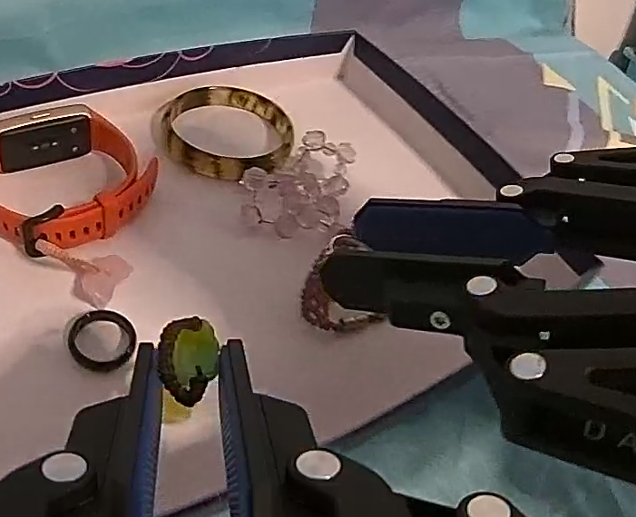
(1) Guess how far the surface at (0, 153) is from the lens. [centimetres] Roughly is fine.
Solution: Approximately 19 cm.
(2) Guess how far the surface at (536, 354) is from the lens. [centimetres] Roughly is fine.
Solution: Approximately 10 cm.
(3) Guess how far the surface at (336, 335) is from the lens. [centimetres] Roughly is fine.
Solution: Approximately 20 cm.
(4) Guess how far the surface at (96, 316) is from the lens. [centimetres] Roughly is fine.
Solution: Approximately 17 cm.
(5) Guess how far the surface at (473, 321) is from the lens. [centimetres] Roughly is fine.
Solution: Approximately 12 cm.
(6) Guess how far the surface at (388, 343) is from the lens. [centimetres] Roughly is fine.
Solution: Approximately 20 cm.
